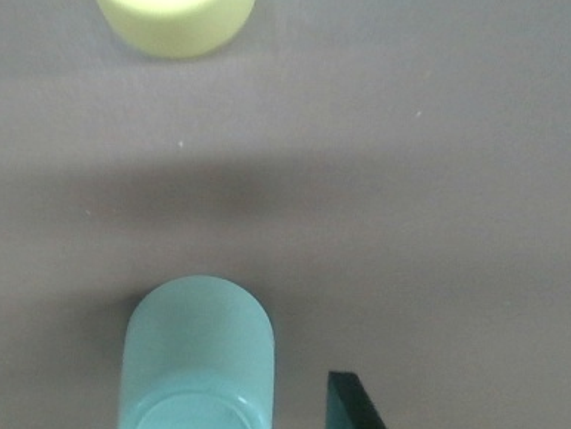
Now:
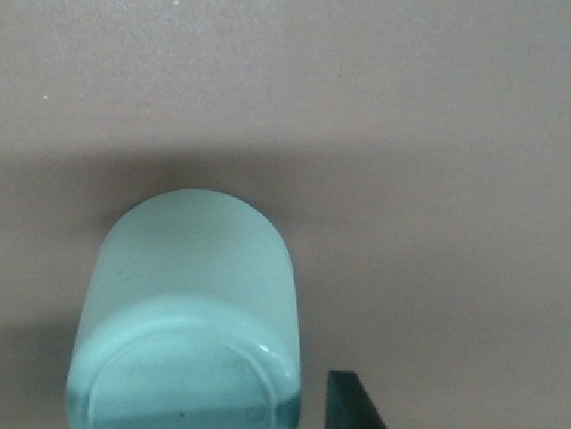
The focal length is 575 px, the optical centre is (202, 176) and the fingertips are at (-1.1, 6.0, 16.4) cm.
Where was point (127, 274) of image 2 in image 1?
[152, 351]
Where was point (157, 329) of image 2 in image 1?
[174, 392]
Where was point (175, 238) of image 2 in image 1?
[185, 322]
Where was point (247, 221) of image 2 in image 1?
[237, 301]
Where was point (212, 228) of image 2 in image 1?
[211, 312]
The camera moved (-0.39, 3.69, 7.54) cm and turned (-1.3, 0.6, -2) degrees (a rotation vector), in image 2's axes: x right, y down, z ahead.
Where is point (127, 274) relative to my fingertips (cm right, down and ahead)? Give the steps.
Match in image 1: (152, 351)
Lens distortion: small
Corrected for the turn = (152, 351) rotated by (1.3, -0.6, 2) degrees = (140, 335)
Parallax in y = 335 − 274 = 61 px
Pixels from centre = 335 − 176 = 159 px
Depth = (focal length × move down − pixels from centre × move ahead) / parallax = (575 × 3.69 − 159 × 7.54) / 61 = (2121.75 − 1198.86) / 61 = 922.89 / 61 = 15.1 cm
Right of the camera = (x − centre x) × depth / focal length = (127 − 202) × 15.1 / 575 = -2.0 cm
Down from the camera = (y − centre y) × depth / focal length = (274 − 176) × 15.1 / 575 = 2.6 cm
From the fingertips = (right, down, depth) − fingertips = (-2.0, 2.6, 15.1) − (-1.1, 6.0, 16.4) = (-0.9, -3.4, -1.3) cm
Between the fingers? no
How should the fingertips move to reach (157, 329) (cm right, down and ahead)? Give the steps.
Match in image 1: (174, 392)
Lens distortion: small
Corrected for the turn = (174, 392) rotated by (1.3, -0.6, 2) degrees = (161, 376)
Parallax in y = 376 − 329 = 47 px
Pixels from centre = 376 − 176 = 200 px
Depth = (focal length × move down − pixels from centre × move ahead) / parallax = (575 × 3.69 − 200 × 7.54) / 47 = (2121.75 − 1508) / 47 = 613.75 / 47 = 13.1 cm
Right of the camera = (x − centre x) × depth / focal length = (157 − 202) × 13.1 / 575 = -1.0 cm
Down from the camera = (y − centre y) × depth / focal length = (329 − 176) × 13.1 / 575 = 3.5 cm
From the fingertips = (right, down, depth) − fingertips = (-1.0, 3.5, 13.1) − (-1.1, 6.0, 16.4) = (0.1, -2.5, -3.3) cm
Between the fingers? no
